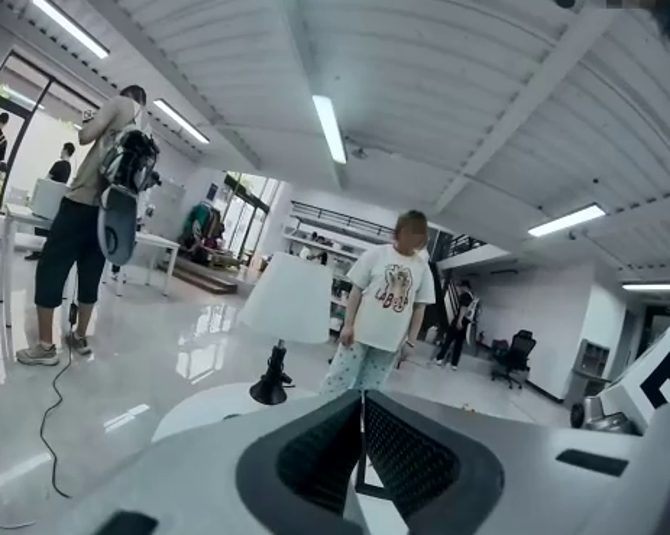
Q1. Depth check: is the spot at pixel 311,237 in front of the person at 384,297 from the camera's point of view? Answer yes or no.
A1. no

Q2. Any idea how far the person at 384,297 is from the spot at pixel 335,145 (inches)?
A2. 84.4 inches

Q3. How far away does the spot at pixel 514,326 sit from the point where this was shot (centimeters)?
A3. 387.6 centimeters

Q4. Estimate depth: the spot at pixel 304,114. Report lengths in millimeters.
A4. 2604 millimeters

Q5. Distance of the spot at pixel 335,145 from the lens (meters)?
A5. 2.522 meters

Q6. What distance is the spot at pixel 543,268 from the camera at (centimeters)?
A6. 357.4 centimeters

